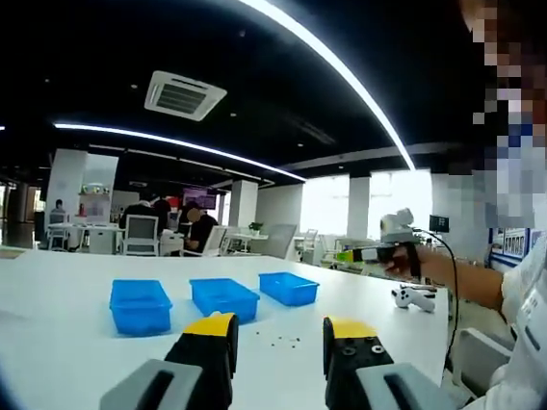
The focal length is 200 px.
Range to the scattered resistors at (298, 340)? 31.9 cm
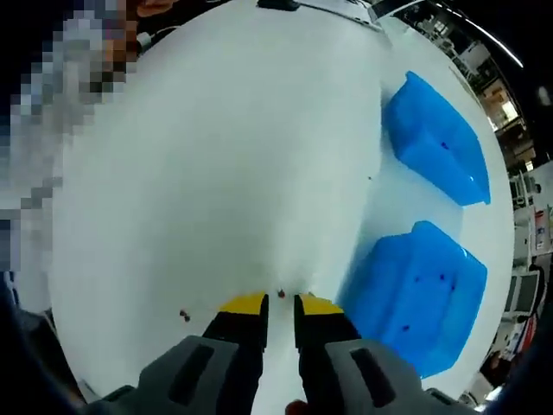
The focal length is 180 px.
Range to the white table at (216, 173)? 14.2 cm
